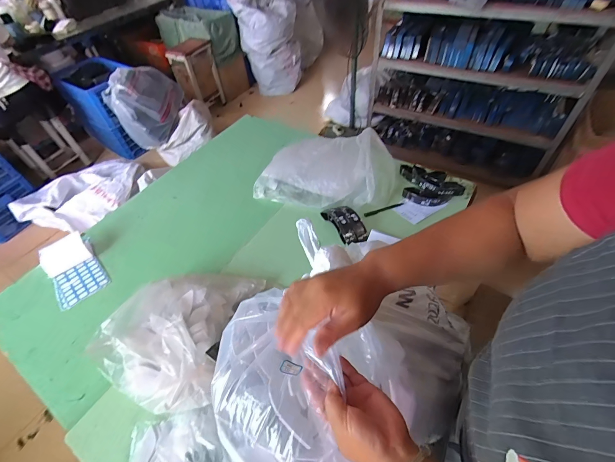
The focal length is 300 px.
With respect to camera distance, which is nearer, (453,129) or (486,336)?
(486,336)

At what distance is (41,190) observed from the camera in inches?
76.14

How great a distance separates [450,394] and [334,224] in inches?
20.04

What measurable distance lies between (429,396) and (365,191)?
0.580 m

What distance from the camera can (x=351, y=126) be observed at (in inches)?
97.36

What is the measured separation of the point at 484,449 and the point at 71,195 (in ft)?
7.864

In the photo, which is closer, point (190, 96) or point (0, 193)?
point (0, 193)

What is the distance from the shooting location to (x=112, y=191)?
196.6cm

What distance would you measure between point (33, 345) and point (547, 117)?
230.0 cm

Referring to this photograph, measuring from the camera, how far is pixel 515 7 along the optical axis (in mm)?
1288

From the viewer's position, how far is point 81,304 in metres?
0.841

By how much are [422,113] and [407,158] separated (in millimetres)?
305

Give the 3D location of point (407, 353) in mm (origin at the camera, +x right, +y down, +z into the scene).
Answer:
(179, 220, 545)

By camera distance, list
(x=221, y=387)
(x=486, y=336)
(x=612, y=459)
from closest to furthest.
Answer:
1. (x=612, y=459)
2. (x=221, y=387)
3. (x=486, y=336)

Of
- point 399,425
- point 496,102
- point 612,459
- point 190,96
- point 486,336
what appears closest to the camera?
point 612,459

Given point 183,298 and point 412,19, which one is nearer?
point 183,298

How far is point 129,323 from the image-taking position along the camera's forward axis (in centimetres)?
67.9

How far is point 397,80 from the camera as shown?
2138 millimetres

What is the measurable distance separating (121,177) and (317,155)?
1595 mm

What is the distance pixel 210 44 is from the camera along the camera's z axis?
2399mm

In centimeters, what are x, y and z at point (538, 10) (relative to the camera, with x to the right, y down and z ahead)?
(93.6, -89.2, 123.2)

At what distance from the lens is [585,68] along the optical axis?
4.328ft

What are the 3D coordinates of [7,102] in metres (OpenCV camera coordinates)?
(-1.739, -0.747, 1.769)
